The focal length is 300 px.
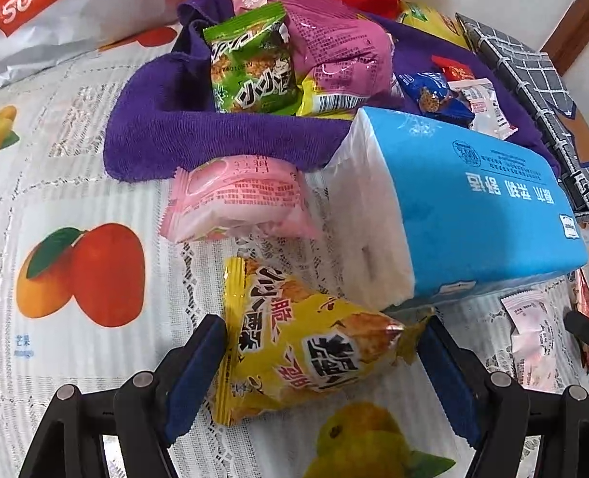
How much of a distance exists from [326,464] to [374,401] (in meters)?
0.037

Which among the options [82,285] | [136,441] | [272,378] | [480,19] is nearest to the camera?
[136,441]

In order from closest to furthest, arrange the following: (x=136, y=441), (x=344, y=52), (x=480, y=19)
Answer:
(x=136, y=441)
(x=344, y=52)
(x=480, y=19)

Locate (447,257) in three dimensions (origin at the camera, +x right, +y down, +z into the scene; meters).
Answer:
(0.052, 0.006, 0.091)

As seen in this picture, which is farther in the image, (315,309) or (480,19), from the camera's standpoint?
(480,19)

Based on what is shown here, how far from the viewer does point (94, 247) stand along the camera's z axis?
124 mm

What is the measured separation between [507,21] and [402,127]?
0.557 m

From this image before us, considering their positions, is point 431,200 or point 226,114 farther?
point 226,114

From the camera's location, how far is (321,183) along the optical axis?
0.164m

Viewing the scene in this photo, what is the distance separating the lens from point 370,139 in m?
0.113

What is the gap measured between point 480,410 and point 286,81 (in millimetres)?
186

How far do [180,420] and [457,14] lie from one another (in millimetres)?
528

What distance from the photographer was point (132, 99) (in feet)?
0.401

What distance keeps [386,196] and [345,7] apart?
0.465ft

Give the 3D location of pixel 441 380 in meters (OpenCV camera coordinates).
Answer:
(0.047, 0.047, 0.080)

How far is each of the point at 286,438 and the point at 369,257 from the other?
0.277 feet

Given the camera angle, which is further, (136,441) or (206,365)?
(206,365)

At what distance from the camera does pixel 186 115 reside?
4.87 inches

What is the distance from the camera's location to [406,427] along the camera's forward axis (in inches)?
4.42

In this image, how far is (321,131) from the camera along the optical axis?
139mm

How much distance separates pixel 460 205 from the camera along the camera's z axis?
3.94 inches

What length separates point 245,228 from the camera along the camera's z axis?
0.132 m

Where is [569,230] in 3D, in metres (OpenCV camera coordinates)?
(0.161, -0.006, 0.118)
